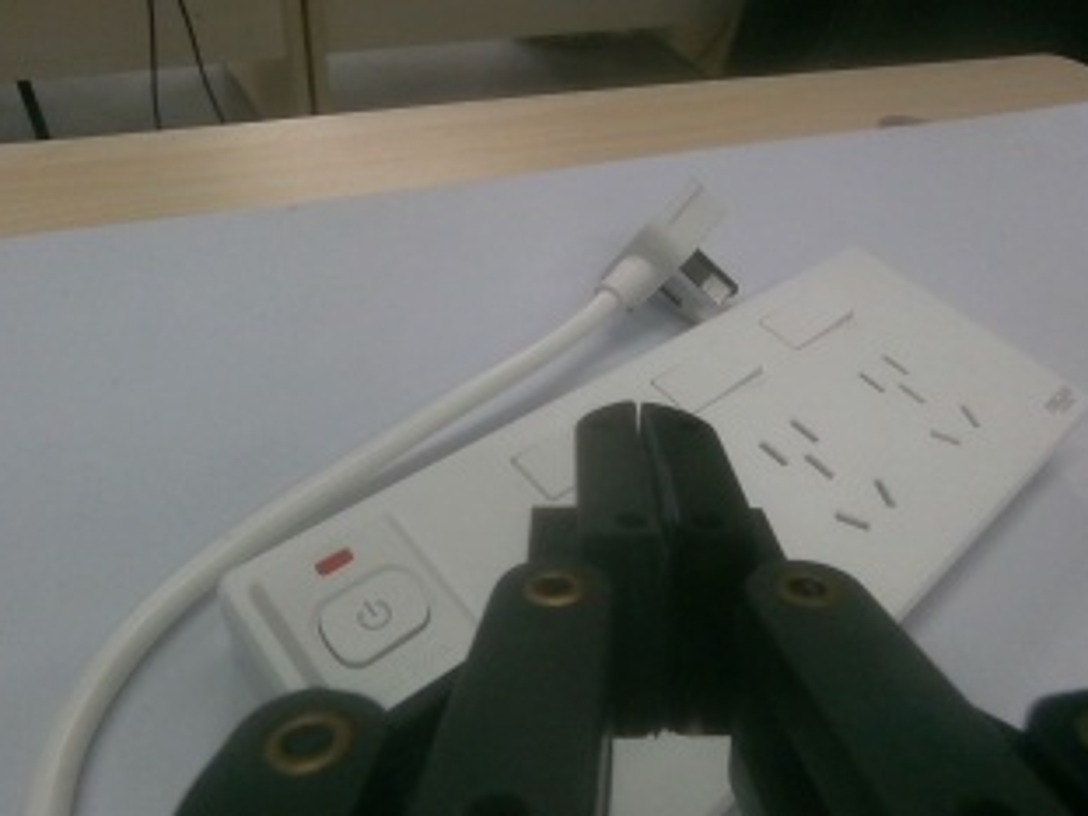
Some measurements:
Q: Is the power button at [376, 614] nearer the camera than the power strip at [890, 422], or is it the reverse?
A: The power button
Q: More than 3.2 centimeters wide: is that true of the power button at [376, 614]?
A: No
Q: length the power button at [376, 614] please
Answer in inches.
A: 0.8 inches
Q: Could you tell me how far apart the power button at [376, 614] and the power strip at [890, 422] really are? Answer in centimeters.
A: 13.4 centimeters
